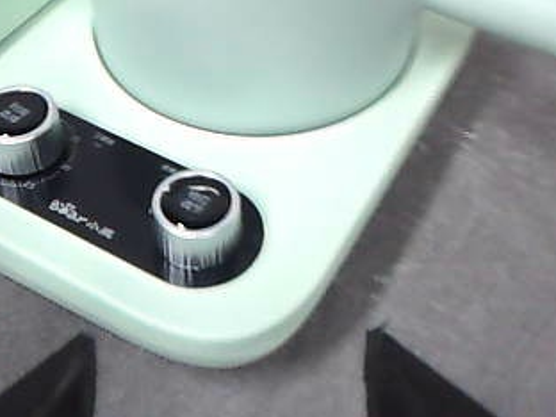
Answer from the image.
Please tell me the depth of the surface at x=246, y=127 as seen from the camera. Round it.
approx. 34 cm
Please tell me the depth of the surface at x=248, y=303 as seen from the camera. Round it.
approx. 29 cm
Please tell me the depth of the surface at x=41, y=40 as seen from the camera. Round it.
approx. 37 cm
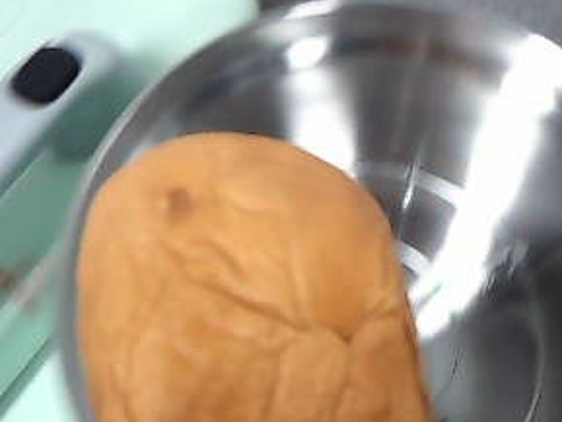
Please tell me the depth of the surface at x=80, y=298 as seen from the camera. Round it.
approx. 12 cm
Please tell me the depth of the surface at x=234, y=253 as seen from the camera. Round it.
approx. 11 cm
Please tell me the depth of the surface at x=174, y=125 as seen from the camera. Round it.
approx. 24 cm
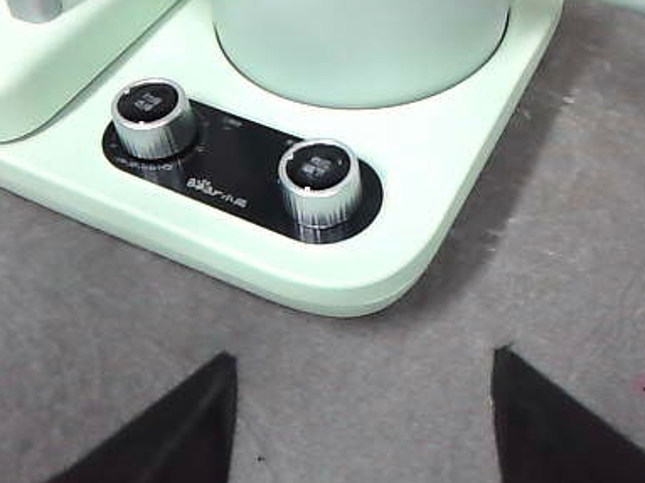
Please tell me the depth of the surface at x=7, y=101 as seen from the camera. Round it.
approx. 34 cm
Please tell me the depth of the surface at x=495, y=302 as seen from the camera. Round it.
approx. 35 cm
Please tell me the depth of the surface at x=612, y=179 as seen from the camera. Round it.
approx. 38 cm
